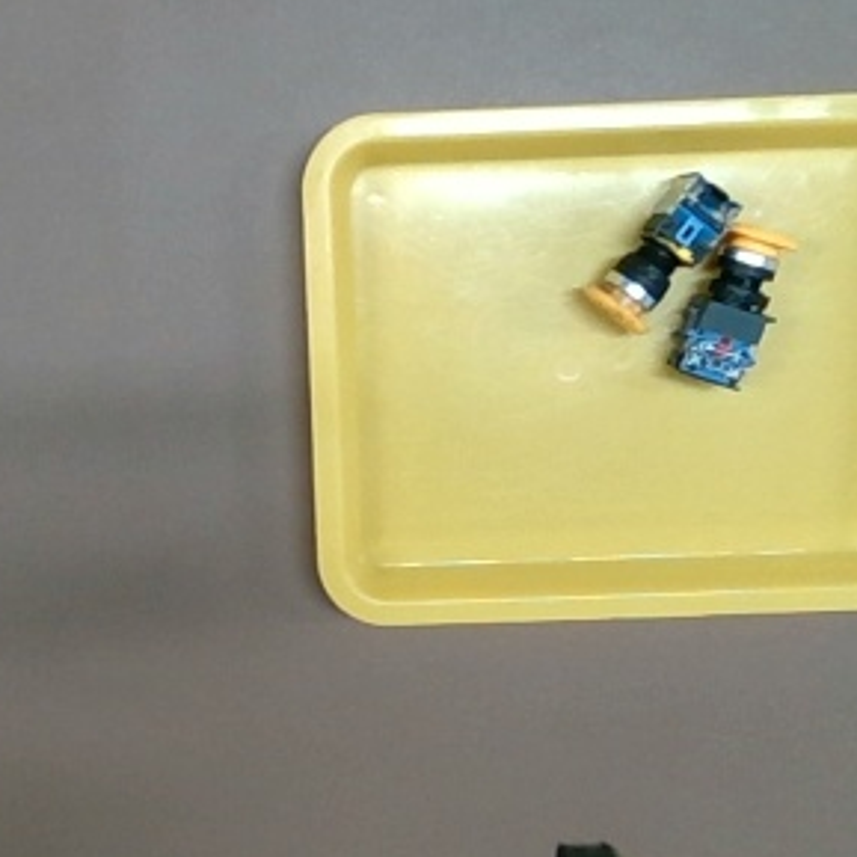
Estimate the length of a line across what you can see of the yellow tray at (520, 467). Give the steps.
True size ≈ 26.3 cm
Opposite edges: (636, 106), (656, 615)
Size in pixels = √((656 − 636)² + (615 − 106)²) = 509 px
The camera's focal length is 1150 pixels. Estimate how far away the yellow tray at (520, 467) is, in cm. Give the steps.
Distance from the camera = focal length × true size ÷ size in pixels = 1150 × 26.3 ÷ 509 = 59.4 cm
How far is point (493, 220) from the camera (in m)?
0.598
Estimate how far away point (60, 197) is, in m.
0.601
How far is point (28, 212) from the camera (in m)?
0.603
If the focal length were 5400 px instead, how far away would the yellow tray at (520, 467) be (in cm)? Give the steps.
Distance from the camera = focal length × true size ÷ size in pixels = 5400 × 26.3 ÷ 509 = 279.0 cm
